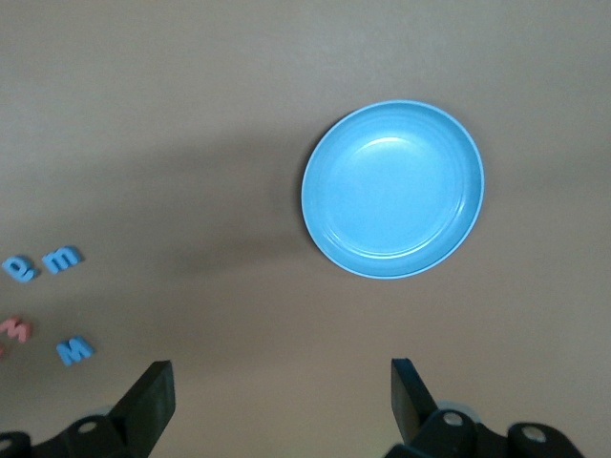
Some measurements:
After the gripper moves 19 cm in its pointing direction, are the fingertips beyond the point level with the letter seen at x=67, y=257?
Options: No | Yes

No

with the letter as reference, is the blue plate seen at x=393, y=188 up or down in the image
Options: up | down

up

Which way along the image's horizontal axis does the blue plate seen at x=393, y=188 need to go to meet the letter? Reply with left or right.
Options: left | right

left

